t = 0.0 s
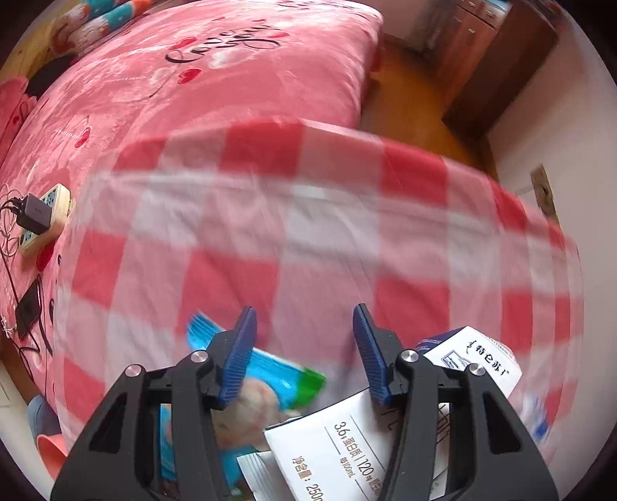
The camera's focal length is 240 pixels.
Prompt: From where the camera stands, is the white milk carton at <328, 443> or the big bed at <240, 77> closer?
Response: The white milk carton.

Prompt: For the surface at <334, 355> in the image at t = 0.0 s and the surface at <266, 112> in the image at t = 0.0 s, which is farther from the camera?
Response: The surface at <266, 112> in the image at t = 0.0 s.

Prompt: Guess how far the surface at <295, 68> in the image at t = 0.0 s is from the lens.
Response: About 32.8 cm.

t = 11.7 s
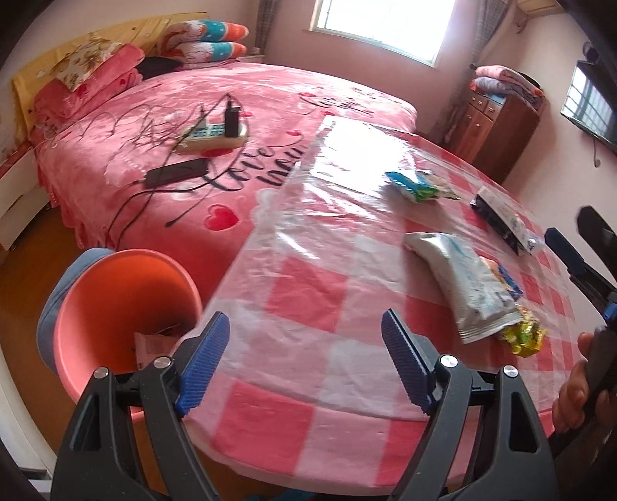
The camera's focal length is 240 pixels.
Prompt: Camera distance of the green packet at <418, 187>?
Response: About 27.1 cm.

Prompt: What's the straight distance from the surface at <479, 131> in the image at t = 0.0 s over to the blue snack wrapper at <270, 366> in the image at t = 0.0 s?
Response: About 155.3 cm.

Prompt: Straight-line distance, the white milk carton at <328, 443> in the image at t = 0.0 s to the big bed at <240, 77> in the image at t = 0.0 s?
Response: About 45.8 cm.

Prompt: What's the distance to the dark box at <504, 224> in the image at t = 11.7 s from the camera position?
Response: About 29.1 cm.

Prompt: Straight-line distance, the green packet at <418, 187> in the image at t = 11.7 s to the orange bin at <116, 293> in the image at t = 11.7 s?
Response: About 44.2 cm.

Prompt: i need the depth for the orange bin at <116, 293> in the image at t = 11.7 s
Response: About 25.7 cm.

